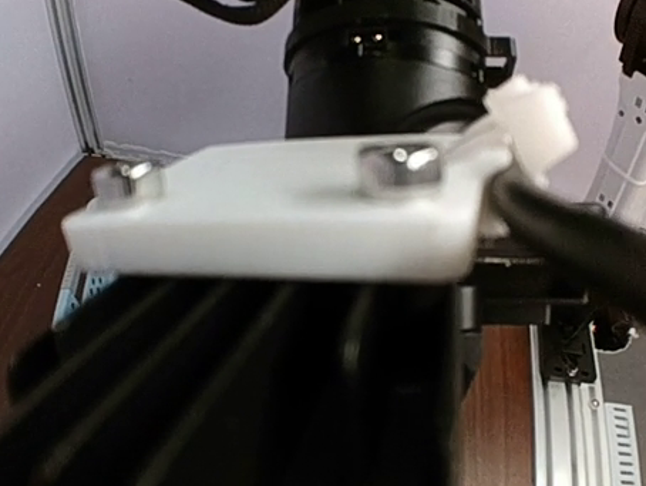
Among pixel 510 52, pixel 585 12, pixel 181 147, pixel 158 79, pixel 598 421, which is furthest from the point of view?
pixel 181 147

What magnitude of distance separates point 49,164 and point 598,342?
0.838 meters

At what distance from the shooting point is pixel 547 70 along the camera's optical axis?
544 mm

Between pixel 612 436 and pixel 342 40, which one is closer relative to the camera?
pixel 342 40

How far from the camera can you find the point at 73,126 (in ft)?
2.389

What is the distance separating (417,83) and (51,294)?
0.566 metres

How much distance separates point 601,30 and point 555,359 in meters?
0.408

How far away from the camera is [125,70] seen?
26.63 inches

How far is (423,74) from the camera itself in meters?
0.103

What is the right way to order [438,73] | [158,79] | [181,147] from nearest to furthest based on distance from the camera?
[438,73], [158,79], [181,147]

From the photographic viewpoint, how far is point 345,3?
107mm

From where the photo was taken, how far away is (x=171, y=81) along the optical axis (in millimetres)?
677

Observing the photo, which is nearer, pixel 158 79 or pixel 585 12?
pixel 585 12

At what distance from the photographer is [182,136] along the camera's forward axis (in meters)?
0.738

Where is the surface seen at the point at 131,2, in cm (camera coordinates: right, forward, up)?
(-27.8, 59.8, 34.8)

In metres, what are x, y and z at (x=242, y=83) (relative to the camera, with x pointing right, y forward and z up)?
(-0.116, 0.658, 0.229)

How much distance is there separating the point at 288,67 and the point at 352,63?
2.5 centimetres

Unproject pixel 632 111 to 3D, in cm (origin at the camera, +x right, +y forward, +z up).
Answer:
(23.9, 31.0, 10.5)

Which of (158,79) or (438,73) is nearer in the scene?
(438,73)

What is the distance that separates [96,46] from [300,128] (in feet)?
2.312

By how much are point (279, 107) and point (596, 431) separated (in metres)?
0.585

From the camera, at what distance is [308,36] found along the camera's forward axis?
0.114 m

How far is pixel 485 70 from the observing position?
0.122 metres
